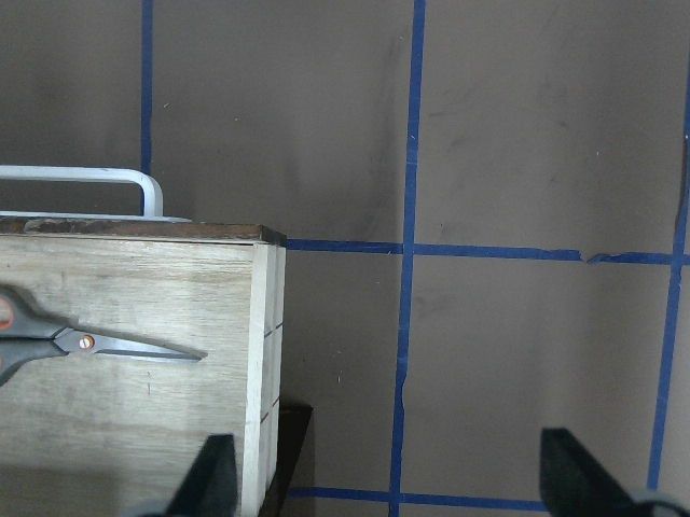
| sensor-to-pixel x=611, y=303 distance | 45 cm. |
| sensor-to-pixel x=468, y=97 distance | 43 cm. |
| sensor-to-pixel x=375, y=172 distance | 45 cm. |
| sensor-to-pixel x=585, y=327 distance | 45 cm. |
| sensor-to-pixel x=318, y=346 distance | 47 cm. |
